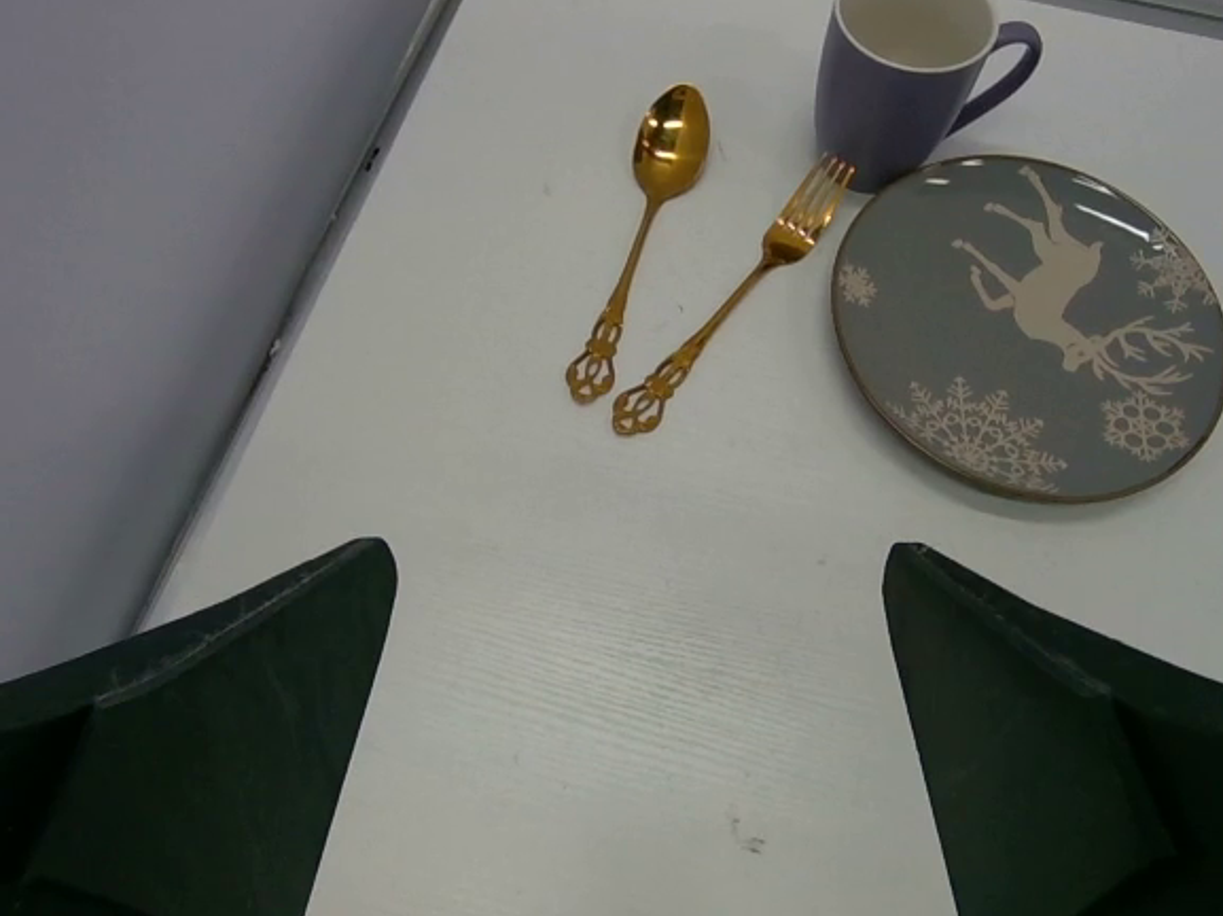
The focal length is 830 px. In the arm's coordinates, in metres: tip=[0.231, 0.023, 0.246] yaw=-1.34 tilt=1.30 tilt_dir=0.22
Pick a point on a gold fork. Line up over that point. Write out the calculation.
Gold fork: pixel (639, 412)
Going straight down, the gripper lands at: (639, 718)
Offset right in the image ≈ -0.003 m
Offset up in the image ≈ 0.151 m
Image right, in the arm's axes = (cos(yaw), sin(yaw)) = (cos(-1.34), sin(-1.34)) = (0.229, -0.973)
Image up, in the arm's axes = (-sin(yaw), cos(yaw)) = (0.973, 0.229)
Move = offset right · image right + offset up · image up = -0.003 · (0.229, -0.973) + 0.151 · (0.973, 0.229) = (0.146, 0.037) m
Goal = tip + move = (0.231, 0.023) + (0.146, 0.037) = (0.377, 0.060) m
Length of the move = √(0.146² + 0.037²) = 0.151 m
Lined up before the move (within 0.02 m)? 0.151 ≥ 0.02, so no
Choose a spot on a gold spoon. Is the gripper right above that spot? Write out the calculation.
Gold spoon: pixel (666, 157)
Going straight down, the gripper lands at: (639, 718)
Offset right in the image ≈ 0.010 m
Offset up in the image ≈ 0.302 m
Image right, in the arm's axes = (cos(yaw), sin(yaw)) = (cos(-1.34), sin(-1.34)) = (0.229, -0.973)
Image up, in the arm's axes = (-sin(yaw), cos(yaw)) = (0.973, 0.229)
Move = offset right · image right + offset up · image up = 0.010 · (0.229, -0.973) + 0.302 · (0.973, 0.229) = (0.296, 0.059) m
Goal = tip + move = (0.231, 0.023) + (0.296, 0.059) = (0.527, 0.082) m
Length of the move = √(0.296² + 0.059²) = 0.302 m
Lined up (within 0.02 m)? 0.302 ≥ 0.02, so no
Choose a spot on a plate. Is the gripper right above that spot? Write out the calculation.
Plate: pixel (1033, 331)
Going straight down, the gripper lands at: (639, 718)
Offset right in the image ≈ 0.210 m
Offset up in the image ≈ 0.202 m
Image right, in the arm's axes = (cos(yaw), sin(yaw)) = (cos(-1.34), sin(-1.34)) = (0.229, -0.973)
Image up, in the arm's axes = (-sin(yaw), cos(yaw)) = (0.973, 0.229)
Move = offset right · image right + offset up · image up = 0.210 · (0.229, -0.973) + 0.202 · (0.973, 0.229) = (0.245, -0.158) m
Goal = tip + move = (0.231, 0.023) + (0.245, -0.158) = (0.476, -0.135) m
Length of the move = √(0.245² + (-0.158)²) = 0.292 m
Lined up (within 0.02 m)? 0.292 ≥ 0.02, so no
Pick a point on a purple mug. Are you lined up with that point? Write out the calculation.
Purple mug: pixel (916, 30)
Going straight down, the gripper lands at: (639, 718)
Offset right in the image ≈ 0.141 m
Offset up in the image ≈ 0.341 m
Image right, in the arm's axes = (cos(yaw), sin(yaw)) = (cos(-1.34), sin(-1.34)) = (0.229, -0.973)
Image up, in the arm's axes = (-sin(yaw), cos(yaw)) = (0.973, 0.229)
Move = offset right · image right + offset up · image up = 0.141 · (0.229, -0.973) + 0.341 · (0.973, 0.229) = (0.364, -0.059) m
Goal = tip + move = (0.231, 0.023) + (0.364, -0.059) = (0.595, -0.036) m
Length of the move = √(0.364² + (-0.059)²) = 0.369 m
Lined up (within 0.02 m)? 0.369 ≥ 0.02, so no
